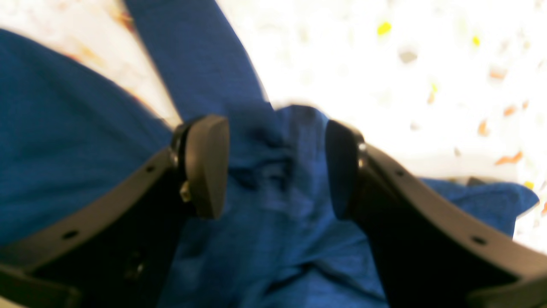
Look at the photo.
<question>What's the distance to the spot at pixel (478, 168) from the camera position?
1. 0.479 m
2. 0.273 m
3. 0.841 m
4. 0.155 m</question>
<answer>4. 0.155 m</answer>
<question>Can you tell how far the spot at pixel (441, 182) is from the camera?
1. 0.093 m
2. 0.263 m
3. 0.156 m</question>
<answer>3. 0.156 m</answer>
<question>Is the separation between the spot at pixel (80, 59) and the camera under 0.2 m?
1. No
2. Yes</question>
<answer>2. Yes</answer>
<question>Measure how far the spot at pixel (420, 112) and the spot at pixel (344, 272) are from each other.
1. 0.060 m
2. 0.117 m</question>
<answer>2. 0.117 m</answer>
<question>The spot at pixel (154, 14) from the spot at pixel (441, 182), distance?
1. 0.502 m
2. 0.322 m
3. 0.207 m</question>
<answer>3. 0.207 m</answer>
